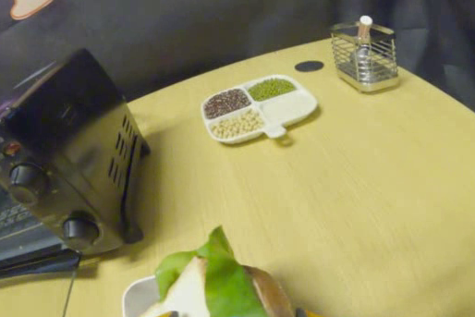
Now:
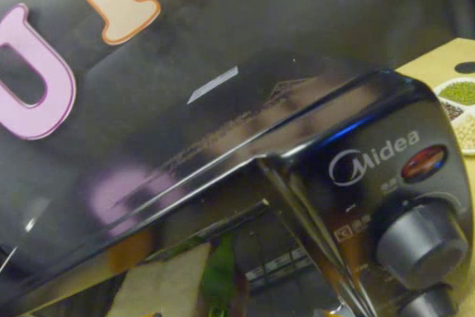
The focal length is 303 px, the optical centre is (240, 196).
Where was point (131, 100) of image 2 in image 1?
[26, 61]
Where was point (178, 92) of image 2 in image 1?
[59, 59]
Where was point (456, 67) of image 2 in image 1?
[297, 64]
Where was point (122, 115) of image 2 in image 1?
[18, 72]
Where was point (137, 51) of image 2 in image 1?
[35, 24]
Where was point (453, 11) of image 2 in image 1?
[339, 12]
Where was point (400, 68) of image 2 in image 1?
[252, 58]
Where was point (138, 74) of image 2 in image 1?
[33, 42]
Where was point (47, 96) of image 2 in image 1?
out of view
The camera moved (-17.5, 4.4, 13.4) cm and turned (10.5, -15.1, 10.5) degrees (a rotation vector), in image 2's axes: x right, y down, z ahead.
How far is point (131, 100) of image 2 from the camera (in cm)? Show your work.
In image 1: (26, 61)
Lens distortion: too large to triangulate
Estimated depth: about 51.5 cm
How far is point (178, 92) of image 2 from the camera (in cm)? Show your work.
In image 1: (59, 59)
Lens distortion: too large to triangulate
Estimated depth: about 51.2 cm
